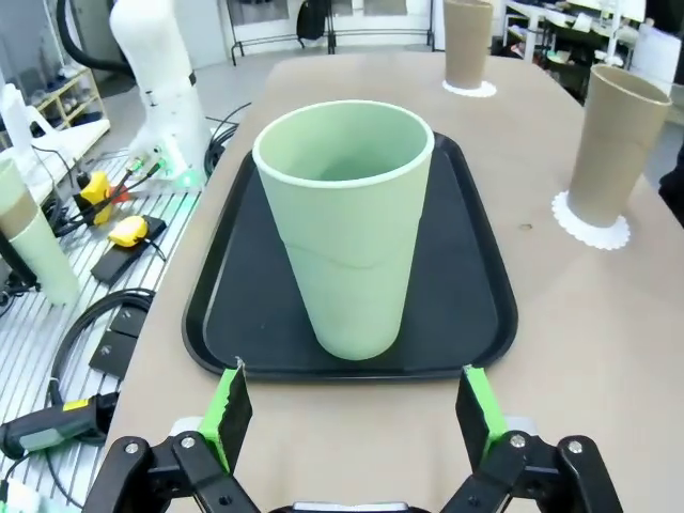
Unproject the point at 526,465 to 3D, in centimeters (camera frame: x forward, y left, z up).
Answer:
(8.2, -4.7, -5.0)

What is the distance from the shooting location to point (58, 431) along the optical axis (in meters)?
0.341

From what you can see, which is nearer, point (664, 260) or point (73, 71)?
point (664, 260)

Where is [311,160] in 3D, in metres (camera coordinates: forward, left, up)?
(0.224, 0.019, 0.064)

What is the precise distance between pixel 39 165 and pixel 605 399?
1166mm

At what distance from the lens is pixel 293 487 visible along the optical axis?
216mm

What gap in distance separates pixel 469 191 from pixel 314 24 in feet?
11.776

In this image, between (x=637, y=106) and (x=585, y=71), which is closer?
(x=637, y=106)

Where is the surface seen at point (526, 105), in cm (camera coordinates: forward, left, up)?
(55.8, -30.6, 27.1)

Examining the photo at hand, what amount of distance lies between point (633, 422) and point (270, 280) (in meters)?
0.321

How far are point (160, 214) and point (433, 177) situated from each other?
497 millimetres

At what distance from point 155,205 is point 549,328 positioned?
67.2 cm

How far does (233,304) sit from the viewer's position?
12.60 inches

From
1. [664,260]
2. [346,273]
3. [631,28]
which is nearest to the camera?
[346,273]

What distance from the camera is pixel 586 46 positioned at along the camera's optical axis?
206.1 centimetres

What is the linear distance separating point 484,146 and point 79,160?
36.18 inches

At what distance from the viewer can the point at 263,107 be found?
59.7 centimetres

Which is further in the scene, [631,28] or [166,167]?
[631,28]

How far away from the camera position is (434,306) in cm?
30.3

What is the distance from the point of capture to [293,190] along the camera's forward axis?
0.526ft

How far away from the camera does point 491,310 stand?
0.966ft

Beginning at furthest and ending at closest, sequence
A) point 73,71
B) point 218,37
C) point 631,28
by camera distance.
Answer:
point 218,37 > point 73,71 > point 631,28

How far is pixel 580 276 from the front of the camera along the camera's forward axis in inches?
12.22
